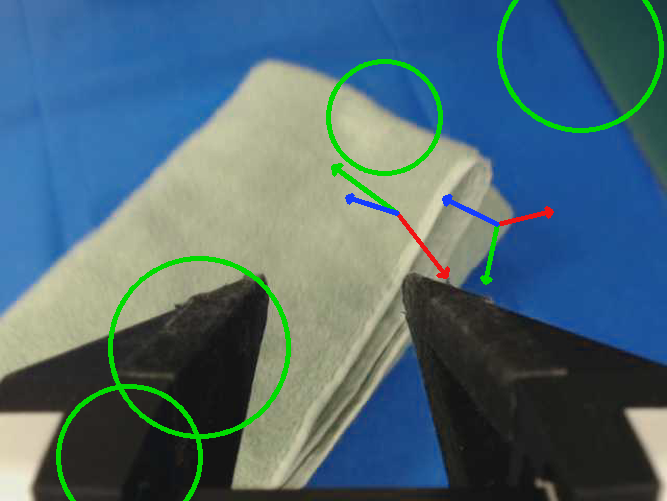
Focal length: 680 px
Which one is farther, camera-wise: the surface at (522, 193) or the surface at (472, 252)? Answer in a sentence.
The surface at (522, 193) sits farther back.
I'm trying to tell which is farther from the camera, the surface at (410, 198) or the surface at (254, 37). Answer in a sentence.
The surface at (254, 37), it's more distant.
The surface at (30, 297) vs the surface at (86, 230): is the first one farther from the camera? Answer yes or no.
No.
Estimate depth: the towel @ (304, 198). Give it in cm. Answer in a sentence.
It's 40.1cm away.
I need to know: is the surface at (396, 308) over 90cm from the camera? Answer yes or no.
No.
